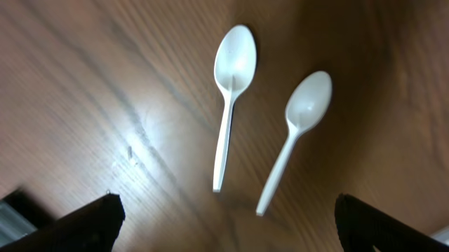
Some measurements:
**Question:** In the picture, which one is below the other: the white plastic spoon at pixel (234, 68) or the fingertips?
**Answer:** the fingertips

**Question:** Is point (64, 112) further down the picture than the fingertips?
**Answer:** no

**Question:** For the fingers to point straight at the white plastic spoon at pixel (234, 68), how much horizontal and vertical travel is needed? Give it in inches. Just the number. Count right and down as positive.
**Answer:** (+0.3, -1.1)

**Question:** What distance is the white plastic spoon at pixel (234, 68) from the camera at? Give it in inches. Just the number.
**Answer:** 8.2

